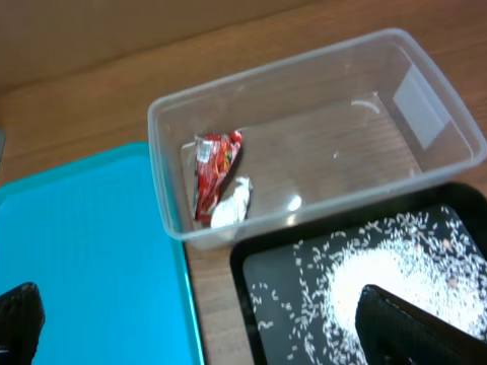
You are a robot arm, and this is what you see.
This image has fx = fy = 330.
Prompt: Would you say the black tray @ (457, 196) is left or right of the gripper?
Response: right

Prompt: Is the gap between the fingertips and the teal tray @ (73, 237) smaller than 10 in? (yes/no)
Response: no

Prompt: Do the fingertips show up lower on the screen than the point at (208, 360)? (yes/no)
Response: no

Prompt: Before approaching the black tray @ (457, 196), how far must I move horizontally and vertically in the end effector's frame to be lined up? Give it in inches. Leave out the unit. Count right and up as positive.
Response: [10.9, -3.5]

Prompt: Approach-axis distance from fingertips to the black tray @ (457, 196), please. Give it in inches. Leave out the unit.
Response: 9.6

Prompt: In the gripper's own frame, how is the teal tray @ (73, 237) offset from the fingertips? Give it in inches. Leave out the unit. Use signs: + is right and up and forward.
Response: [-7.0, -7.6, 12.4]

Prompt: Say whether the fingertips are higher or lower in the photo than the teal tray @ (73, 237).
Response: lower

